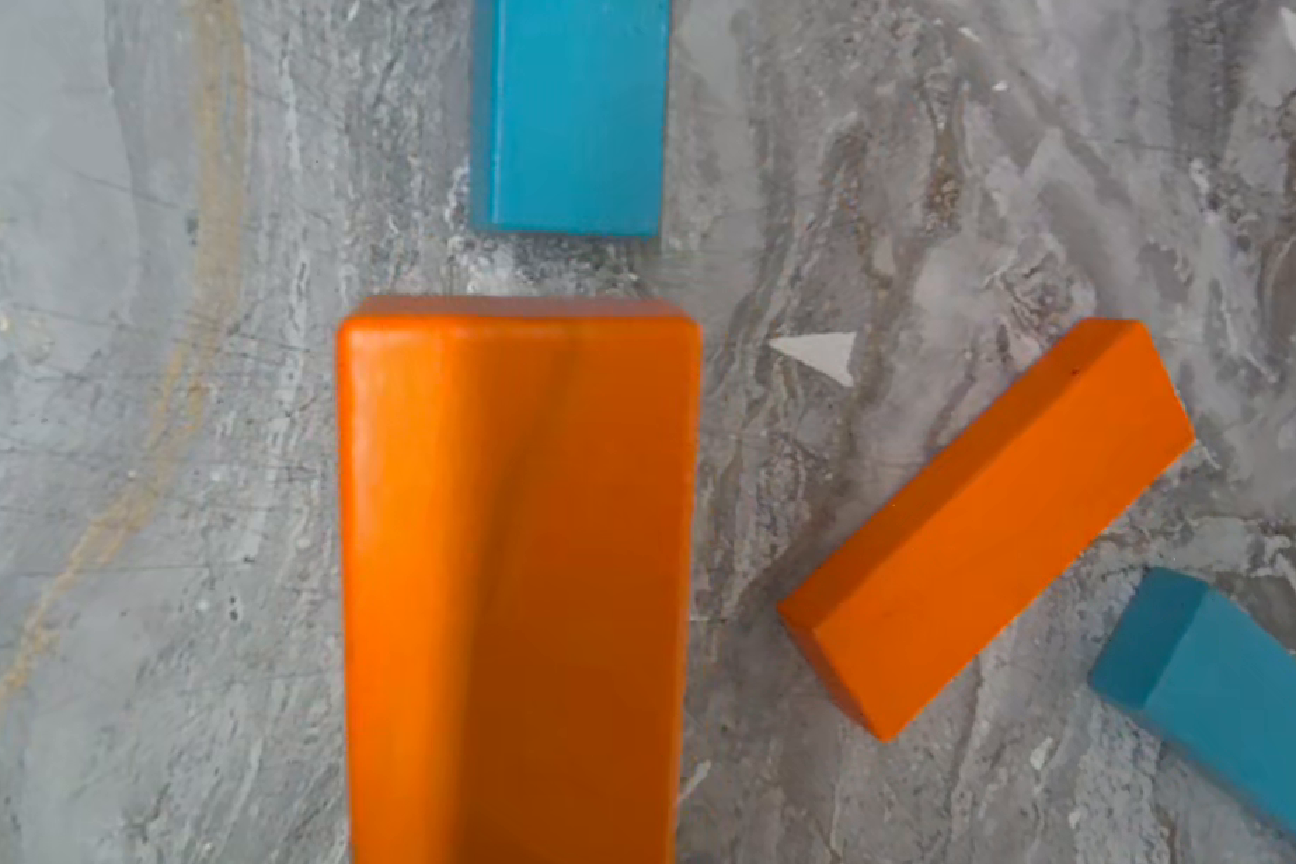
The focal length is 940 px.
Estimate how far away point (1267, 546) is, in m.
0.222
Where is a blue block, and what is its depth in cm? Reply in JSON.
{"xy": [1208, 683], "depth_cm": 20.3}
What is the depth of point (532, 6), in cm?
14.6
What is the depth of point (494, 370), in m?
0.076
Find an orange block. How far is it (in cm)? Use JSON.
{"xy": [993, 519], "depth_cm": 18.3}
